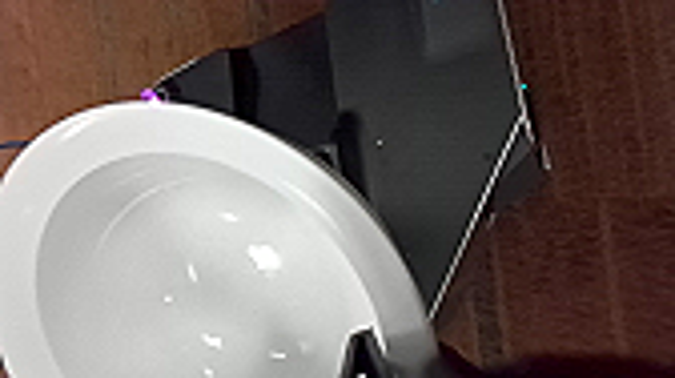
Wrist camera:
From where the picture was taken, the spot at x=283, y=311 is about seventeen centimetres away.
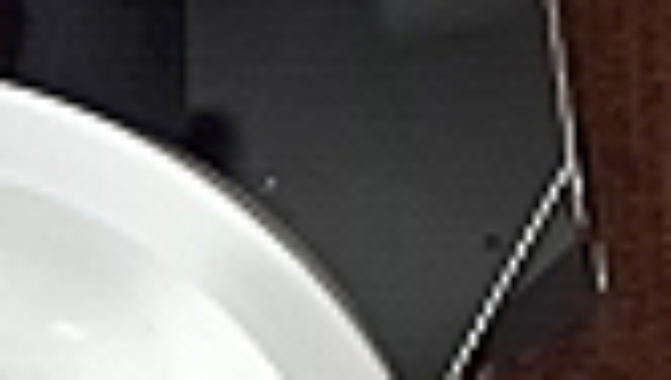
From where the picture was taken, the spot at x=416, y=149 is about forty-four centimetres away.
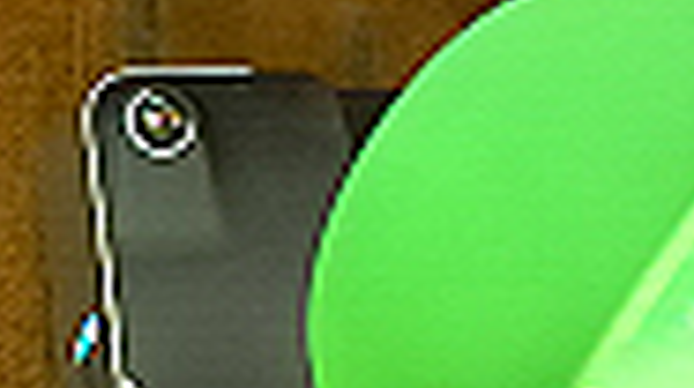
From where the picture was taken, the spot at x=466, y=93 is about fourteen centimetres away.
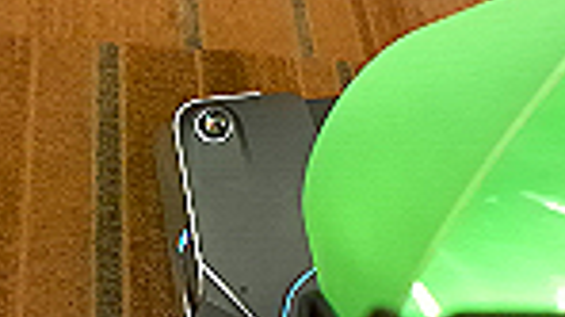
From where the picture was taken, the spot at x=410, y=234 is about eleven centimetres away.
